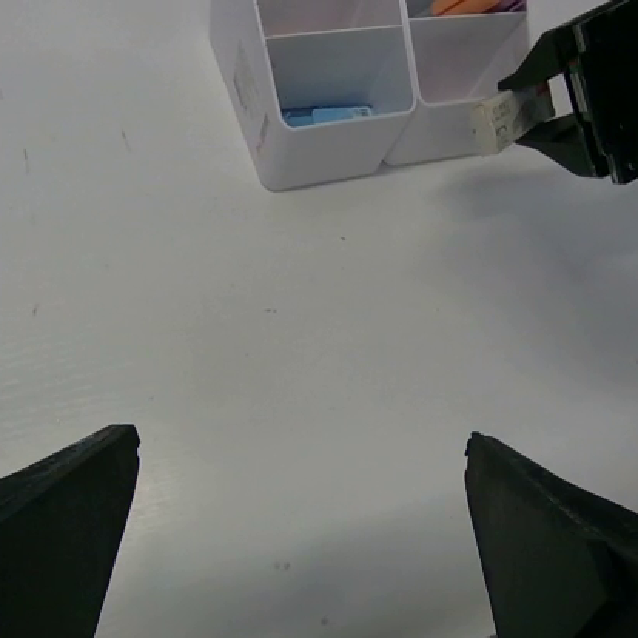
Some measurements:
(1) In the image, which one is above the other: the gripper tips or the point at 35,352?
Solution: In the image, the point at 35,352 is above the gripper tips.
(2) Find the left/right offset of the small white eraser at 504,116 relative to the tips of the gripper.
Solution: Should be 11.1 centimeters to the right.
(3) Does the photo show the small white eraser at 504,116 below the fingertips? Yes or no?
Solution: No.
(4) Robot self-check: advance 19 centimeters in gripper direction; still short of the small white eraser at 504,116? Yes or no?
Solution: yes
